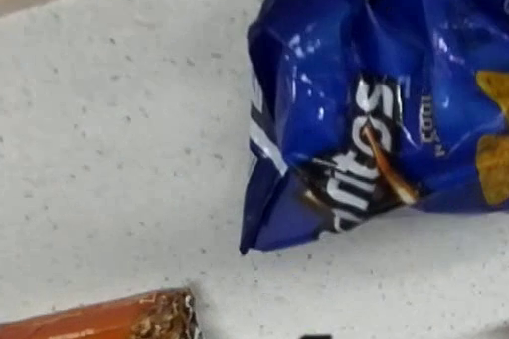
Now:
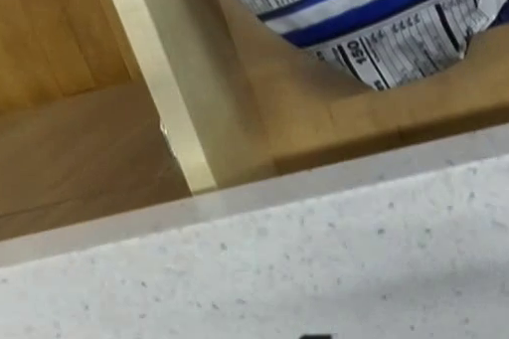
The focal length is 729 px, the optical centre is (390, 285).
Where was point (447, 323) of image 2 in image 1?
hidden
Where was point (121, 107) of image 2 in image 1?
out of view
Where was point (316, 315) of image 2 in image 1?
hidden
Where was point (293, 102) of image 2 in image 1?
out of view
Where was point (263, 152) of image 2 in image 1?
out of view
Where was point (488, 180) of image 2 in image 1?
out of view
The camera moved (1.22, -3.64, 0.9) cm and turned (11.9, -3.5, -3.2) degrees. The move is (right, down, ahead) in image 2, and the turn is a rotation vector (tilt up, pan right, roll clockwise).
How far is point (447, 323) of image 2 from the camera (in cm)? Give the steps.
Same point in image 1: hidden, so can't triangulate
Depth ≈ 27.1 cm
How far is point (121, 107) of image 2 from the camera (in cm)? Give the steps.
Same point in image 1: out of view, so can't triangulate
Depth ≈ 78.2 cm
